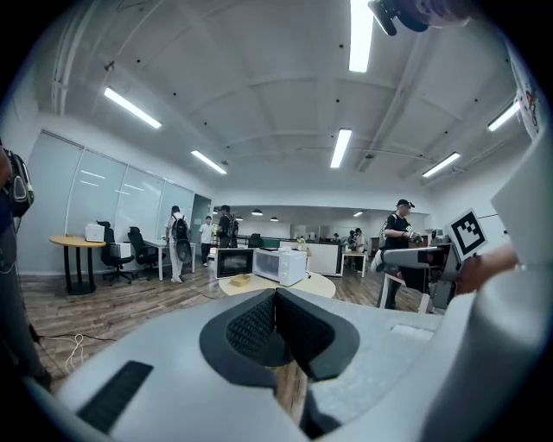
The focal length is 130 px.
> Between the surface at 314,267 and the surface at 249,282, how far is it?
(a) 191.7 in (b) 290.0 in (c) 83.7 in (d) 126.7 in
(d) 126.7 in
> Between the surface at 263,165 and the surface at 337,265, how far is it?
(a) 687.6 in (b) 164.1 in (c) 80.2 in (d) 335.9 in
(b) 164.1 in
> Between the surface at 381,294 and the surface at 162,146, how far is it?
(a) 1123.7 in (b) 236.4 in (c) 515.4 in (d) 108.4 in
(b) 236.4 in
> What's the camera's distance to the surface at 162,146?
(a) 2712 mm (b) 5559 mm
(a) 2712 mm
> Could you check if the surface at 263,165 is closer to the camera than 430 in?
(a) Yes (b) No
(a) Yes
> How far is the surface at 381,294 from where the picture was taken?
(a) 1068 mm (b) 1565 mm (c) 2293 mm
(b) 1565 mm
